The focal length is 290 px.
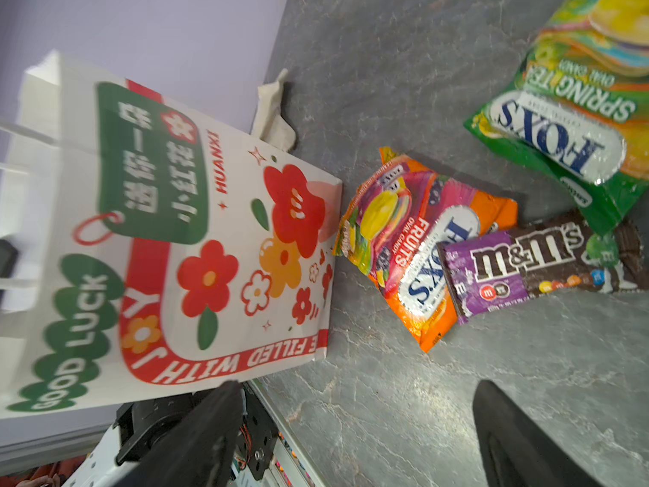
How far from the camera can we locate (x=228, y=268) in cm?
22.5

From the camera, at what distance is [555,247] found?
6.90 inches

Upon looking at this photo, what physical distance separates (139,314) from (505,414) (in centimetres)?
18.7

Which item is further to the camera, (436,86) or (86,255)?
(436,86)

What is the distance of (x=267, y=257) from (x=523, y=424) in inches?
8.40

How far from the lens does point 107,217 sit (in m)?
0.168

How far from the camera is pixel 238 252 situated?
0.762 feet

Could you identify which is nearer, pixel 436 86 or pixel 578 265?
pixel 578 265

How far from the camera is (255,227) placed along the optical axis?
0.246m

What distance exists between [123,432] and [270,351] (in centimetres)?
24.5

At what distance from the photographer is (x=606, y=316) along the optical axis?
16.8 cm

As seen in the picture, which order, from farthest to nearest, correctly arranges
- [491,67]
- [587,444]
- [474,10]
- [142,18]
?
[142,18] > [474,10] > [491,67] > [587,444]

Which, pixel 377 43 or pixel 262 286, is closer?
pixel 262 286

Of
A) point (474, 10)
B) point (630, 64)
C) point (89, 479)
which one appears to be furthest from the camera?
point (89, 479)

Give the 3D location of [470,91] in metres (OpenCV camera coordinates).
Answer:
(0.142, -0.138, 0.260)

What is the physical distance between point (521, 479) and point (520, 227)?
6.78 inches

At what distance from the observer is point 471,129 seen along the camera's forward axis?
231 mm

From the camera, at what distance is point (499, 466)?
0.078 metres

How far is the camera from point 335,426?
327 mm

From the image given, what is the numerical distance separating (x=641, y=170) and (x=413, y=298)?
0.554ft

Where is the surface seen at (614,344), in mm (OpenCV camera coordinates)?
(182, 60, 163)

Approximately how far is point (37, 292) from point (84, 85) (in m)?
0.105

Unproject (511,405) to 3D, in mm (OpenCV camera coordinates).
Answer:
(52, 42, 76)
